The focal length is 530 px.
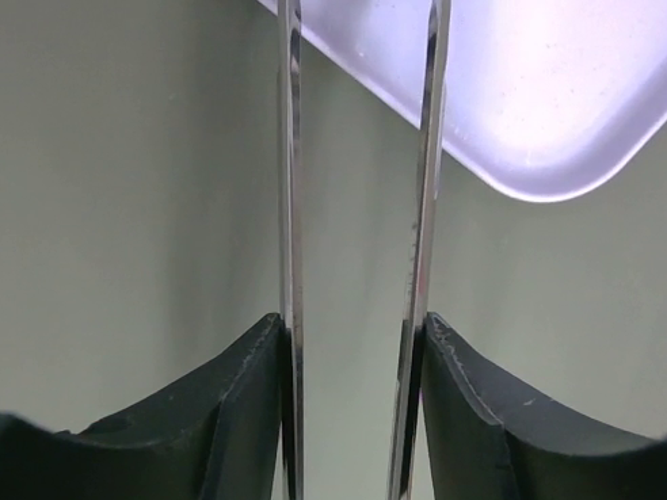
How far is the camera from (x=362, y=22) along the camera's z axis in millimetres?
179

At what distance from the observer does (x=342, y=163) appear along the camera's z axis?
19.8cm

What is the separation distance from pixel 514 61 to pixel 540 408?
0.140 meters

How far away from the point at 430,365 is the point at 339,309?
101 mm

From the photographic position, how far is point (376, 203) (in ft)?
0.666

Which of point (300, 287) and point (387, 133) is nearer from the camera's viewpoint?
point (387, 133)

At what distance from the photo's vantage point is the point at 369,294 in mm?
216

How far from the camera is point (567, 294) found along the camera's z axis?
216mm

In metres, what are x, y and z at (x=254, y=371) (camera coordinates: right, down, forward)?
(-0.015, 0.023, 0.101)

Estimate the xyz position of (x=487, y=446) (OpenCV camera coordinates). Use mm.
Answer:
(20, 26, 69)

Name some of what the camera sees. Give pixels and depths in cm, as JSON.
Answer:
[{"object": "lavender tray", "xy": [559, 54], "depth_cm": 18.3}]

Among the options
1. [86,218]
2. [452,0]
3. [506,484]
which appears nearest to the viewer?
[506,484]

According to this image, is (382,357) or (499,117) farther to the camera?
(382,357)

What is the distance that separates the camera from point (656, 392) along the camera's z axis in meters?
0.233

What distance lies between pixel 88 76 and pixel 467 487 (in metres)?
0.180

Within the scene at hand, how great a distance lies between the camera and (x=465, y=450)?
0.272ft

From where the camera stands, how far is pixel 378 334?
22.3 centimetres

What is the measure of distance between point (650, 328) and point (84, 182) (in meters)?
0.238
